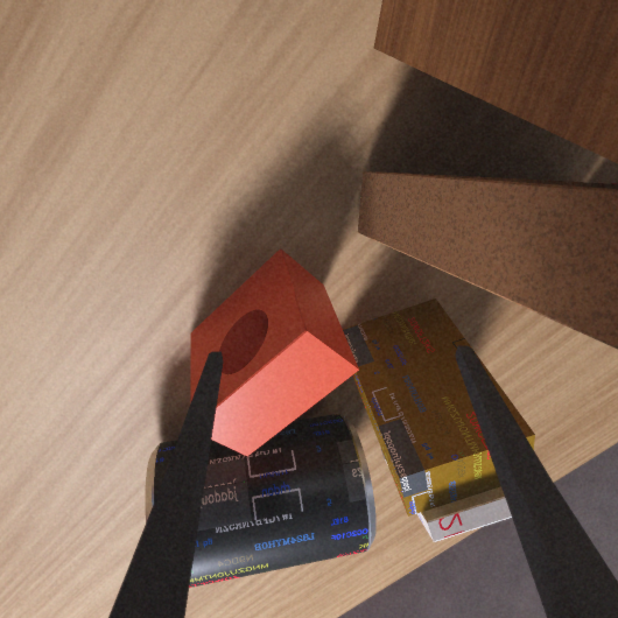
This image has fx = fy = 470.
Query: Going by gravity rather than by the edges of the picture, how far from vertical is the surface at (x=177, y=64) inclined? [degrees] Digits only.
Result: 90
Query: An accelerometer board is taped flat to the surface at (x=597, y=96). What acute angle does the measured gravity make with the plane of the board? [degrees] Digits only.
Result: 0
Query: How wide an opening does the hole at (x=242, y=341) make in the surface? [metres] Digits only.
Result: 0.030
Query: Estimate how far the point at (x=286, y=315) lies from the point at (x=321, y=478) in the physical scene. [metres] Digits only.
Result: 0.096
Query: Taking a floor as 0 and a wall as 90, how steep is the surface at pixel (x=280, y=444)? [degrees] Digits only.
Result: 84
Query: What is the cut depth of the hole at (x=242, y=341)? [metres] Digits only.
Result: 0.016
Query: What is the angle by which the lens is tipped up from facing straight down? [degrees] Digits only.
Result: 38
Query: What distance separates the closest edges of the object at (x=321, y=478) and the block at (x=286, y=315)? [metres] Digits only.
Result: 0.031
